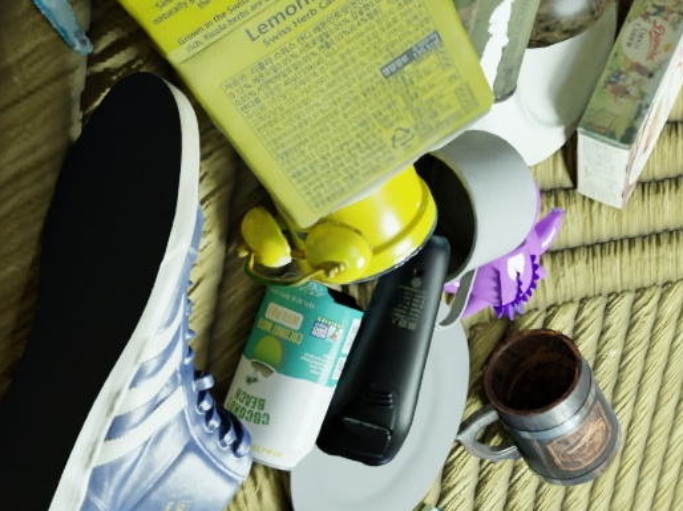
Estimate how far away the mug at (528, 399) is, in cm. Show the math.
Opposite edges: (482, 382), (620, 430)
True size across the view ≈ 11.0 cm
Size in pixels = √((620 − 482)² + (430 − 382)²) = 146 px
Focal length ≈ 1220 px
Distance from the camera = focal length × true size ÷ size in pixels = 1220 × 11.0 ÷ 146 = 91.9 cm
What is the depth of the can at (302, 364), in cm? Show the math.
Opposite edges: (322, 284), (255, 460)
True size across the view ≈ 10.5 cm
Size in pixels = √((322 − 255)² + (460 − 284)²) = 188 px
Distance from the camera = focal length × true size ÷ size in pixels = 1220 × 10.5 ÷ 188 = 68.1 cm
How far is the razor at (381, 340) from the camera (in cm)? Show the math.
Opposite edges: (437, 235), (353, 461)
True size across the view ≈ 14.0 cm
Size in pixels = √((437 − 353)² + (461 − 235)²) = 241 px
Distance from the camera = focal length × true size ÷ size in pixels = 1220 × 14.0 ÷ 241 = 70.9 cm
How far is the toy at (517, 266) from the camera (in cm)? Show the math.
Opposite edges: (561, 208), (496, 315)
True size across the view ≈ 8.3 cm
Size in pixels = √((561 − 496)² + (315 − 208)²) = 125 px
Distance from the camera = focal length × true size ÷ size in pixels = 1220 × 8.3 ÷ 125 = 81.0 cm
